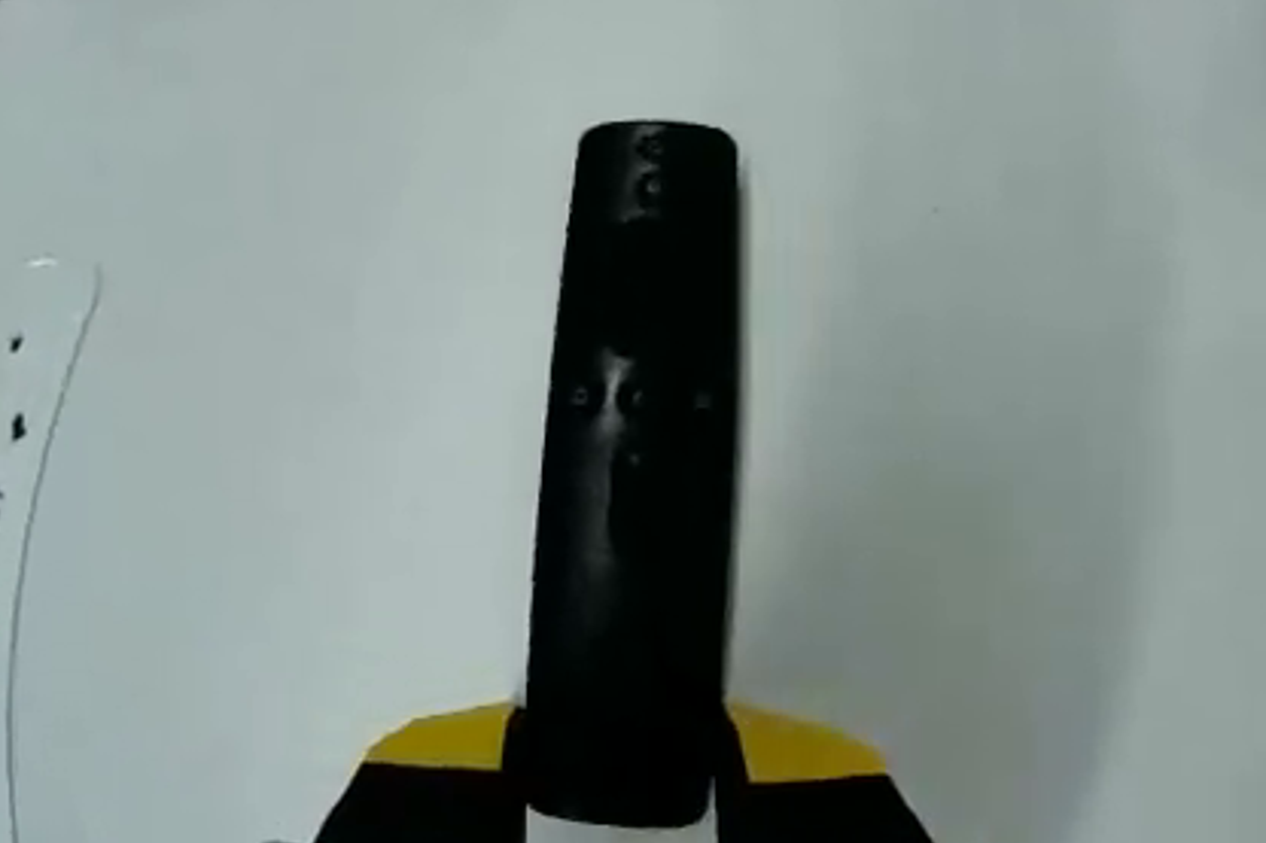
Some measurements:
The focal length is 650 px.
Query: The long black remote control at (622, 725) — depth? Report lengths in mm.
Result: 103 millimetres.
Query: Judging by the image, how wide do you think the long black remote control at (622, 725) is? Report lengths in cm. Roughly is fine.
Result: 4 centimetres.
